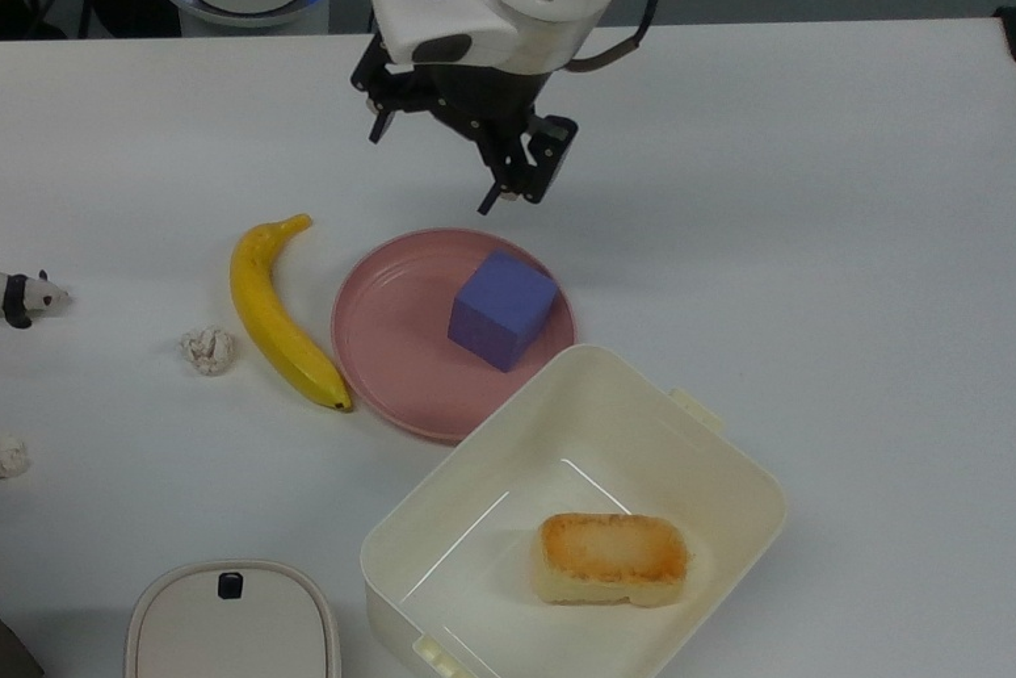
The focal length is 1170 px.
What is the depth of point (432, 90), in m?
0.75
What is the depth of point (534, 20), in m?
0.62
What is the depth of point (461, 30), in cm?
62.5
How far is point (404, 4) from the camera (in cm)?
62.7
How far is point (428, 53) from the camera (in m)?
0.64
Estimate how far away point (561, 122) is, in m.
0.74
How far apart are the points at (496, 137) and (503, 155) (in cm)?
1.8
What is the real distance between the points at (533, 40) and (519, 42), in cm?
0.8
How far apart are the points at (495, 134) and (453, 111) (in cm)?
3.1
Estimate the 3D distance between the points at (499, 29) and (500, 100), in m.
0.07
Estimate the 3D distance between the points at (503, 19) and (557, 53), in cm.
4.3
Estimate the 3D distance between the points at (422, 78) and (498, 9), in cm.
12.9
